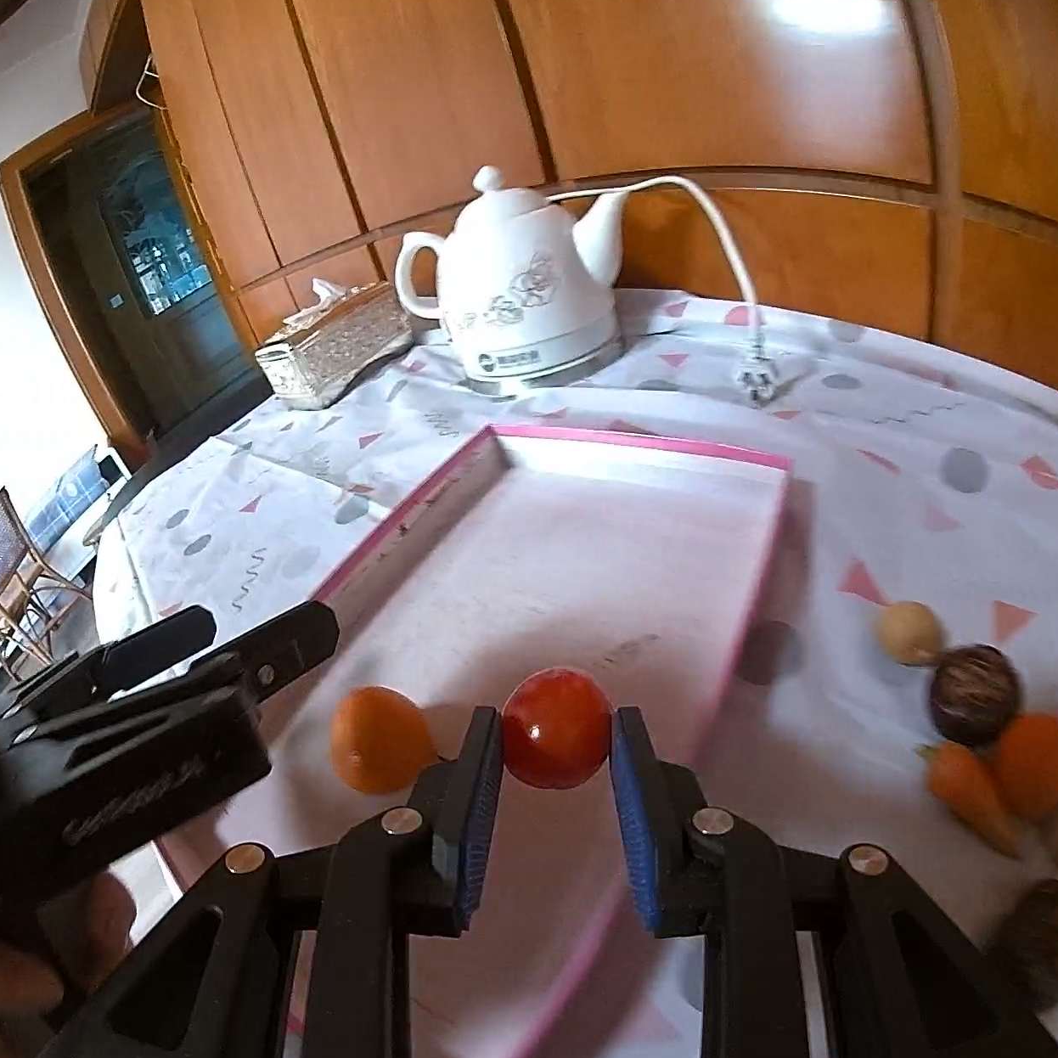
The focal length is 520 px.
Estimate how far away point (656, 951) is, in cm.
12.9
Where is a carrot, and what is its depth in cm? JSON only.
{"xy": [959, 780], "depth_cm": 12.6}
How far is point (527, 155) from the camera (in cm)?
41.5
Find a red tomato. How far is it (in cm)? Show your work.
Position in the image: (554, 718)
Edges: (557, 667), (557, 788)
Span in the image = 788 − 667 = 121 px
Actual span ≈ 2.8 cm
Distance = focal length × actual span ÷ span in the image = 520 × 2.8 ÷ 121 = 12.0 cm
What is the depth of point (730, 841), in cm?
7.1
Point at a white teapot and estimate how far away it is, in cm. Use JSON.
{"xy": [526, 278], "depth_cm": 34.8}
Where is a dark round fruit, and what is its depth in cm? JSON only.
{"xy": [974, 692], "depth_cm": 14.1}
